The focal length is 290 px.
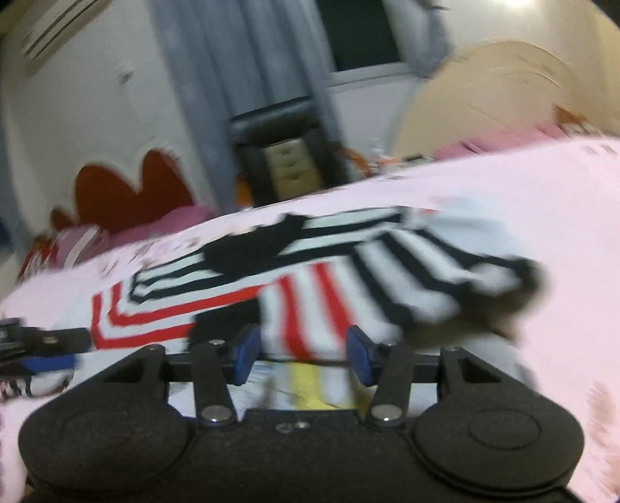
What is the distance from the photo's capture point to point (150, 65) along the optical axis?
1.205 metres

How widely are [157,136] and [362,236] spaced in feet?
5.436

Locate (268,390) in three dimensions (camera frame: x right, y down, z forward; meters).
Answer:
(-0.026, 0.087, 0.187)

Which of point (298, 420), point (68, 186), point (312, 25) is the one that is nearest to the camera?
point (298, 420)

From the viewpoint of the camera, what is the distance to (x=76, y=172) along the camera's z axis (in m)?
1.489

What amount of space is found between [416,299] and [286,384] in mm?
118

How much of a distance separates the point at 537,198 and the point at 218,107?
145.0 cm

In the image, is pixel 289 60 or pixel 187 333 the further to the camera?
pixel 289 60

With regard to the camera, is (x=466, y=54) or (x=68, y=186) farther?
(x=68, y=186)

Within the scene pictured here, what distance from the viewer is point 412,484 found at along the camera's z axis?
0.038 m

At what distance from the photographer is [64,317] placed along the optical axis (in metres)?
0.362

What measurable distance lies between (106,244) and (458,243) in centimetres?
182.7

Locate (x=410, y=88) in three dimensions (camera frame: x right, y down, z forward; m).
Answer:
(0.603, -1.018, 1.354)

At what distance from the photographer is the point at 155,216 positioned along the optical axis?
5.413 feet

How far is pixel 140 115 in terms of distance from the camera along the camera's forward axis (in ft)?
4.487

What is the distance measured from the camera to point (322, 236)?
0.332 m

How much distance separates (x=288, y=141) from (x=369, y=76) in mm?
658

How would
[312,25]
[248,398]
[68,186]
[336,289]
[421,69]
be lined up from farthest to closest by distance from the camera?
1. [68,186]
2. [421,69]
3. [312,25]
4. [336,289]
5. [248,398]

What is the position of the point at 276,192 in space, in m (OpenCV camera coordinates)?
(-0.138, -0.341, 1.325)

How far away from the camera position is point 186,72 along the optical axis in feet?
3.868

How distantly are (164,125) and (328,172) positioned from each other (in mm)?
1023

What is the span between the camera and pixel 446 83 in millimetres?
1238

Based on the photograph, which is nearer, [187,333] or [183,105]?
[187,333]
